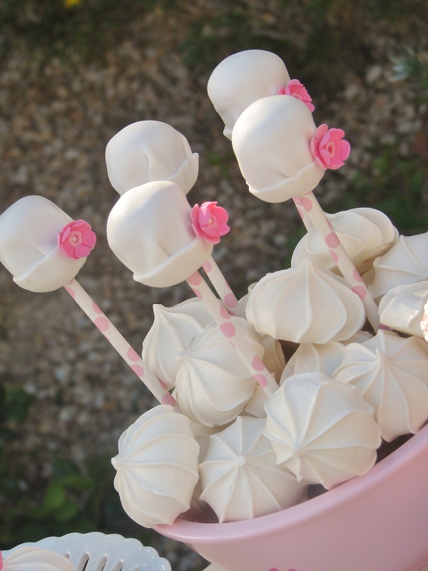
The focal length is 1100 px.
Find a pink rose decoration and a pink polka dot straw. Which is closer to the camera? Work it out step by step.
Pink rose decoration: at (329, 147), depth ≈ 44.0 cm
Pink polka dot straw: at (120, 342), depth ≈ 51.4 cm
Compare the depths: 44.0 < 51.4
Closer to the camera: pink rose decoration
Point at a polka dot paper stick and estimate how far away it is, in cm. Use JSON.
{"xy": [339, 253], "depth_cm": 47.7}
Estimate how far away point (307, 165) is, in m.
0.44
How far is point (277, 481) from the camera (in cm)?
45.9
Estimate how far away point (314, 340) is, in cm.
48.1
